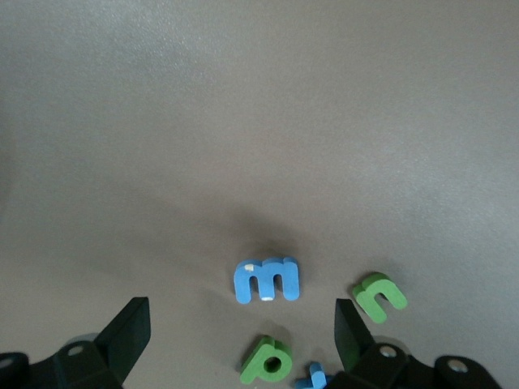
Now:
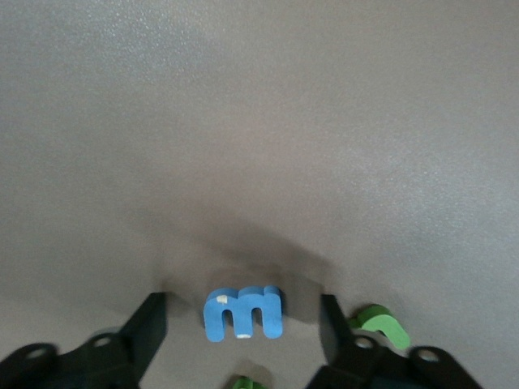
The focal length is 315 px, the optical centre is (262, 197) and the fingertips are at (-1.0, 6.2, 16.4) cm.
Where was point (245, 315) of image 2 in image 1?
[268, 281]
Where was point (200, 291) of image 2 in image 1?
[231, 260]
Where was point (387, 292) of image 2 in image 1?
[386, 261]
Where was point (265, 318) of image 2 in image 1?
[285, 284]
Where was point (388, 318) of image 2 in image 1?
[388, 283]
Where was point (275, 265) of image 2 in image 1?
[291, 239]
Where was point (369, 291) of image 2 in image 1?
[371, 261]
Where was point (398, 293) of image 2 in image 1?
[396, 263]
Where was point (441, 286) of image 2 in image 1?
[433, 256]
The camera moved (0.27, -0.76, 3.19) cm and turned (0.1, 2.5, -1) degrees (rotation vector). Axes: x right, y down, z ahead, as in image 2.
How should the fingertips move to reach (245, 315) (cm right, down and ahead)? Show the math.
Match in image 1: (268, 281)
Lens distortion: small
Without the rotation = (268, 281) rotated by (-0.1, -2.5, 1) degrees = (253, 282)
Shift in y = 282 - 315 = -33 px
Pixels from centre = 282 - 197 = 85 px
Depth = (focal length · move down - pixels from centre · move ahead) / shift = (315 · (-0.76) - 85 · 3.19) / (-33) = (-239.4 - 271.15) / (-33) = -510.55 / (-33) = 15.5 cm
Right of the camera = (x - centre x) · depth / focal length = (245 - 262) · 15.5 / 315 = -0.8 cm
Down from the camera = (y - centre y) · depth / focal length = (315 - 197) · 15.5 / 315 = 5.8 cm
From the fingertips = (right, down, depth) - fingertips = (-0.8, 5.8, 15.5) - (-1.0, 6.2, 16.4) = (0.2, -0.4, -0.9) cm
Between the fingers? yes
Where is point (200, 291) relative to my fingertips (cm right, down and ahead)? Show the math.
Match in image 1: (231, 260)
Lens distortion: small
Without the rotation = (231, 260) rotated by (-0.1, -2.5, 1) degrees = (216, 260)
Shift in y = 260 - 291 = -31 px
Pixels from centre = 260 - 197 = 63 px
Depth = (focal length · move down - pixels from centre · move ahead) / shift = (315 · (-0.76) - 63 · 3.19) / (-31) = (-239.4 - 200.97) / (-31) = -440.37 / (-31) = 14.2 cm
Right of the camera = (x - centre x) · depth / focal length = (200 - 262) · 14.2 / 315 = -2.8 cm
Down from the camera = (y - centre y) · depth / focal length = (291 - 197) · 14.2 / 315 = 4.2 cm
From the fingertips = (right, down, depth) - fingertips = (-2.8, 4.2, 14.2) - (-1.0, 6.2, 16.4) = (-1.8, -2.0, -2.2) cm
Between the fingers? no
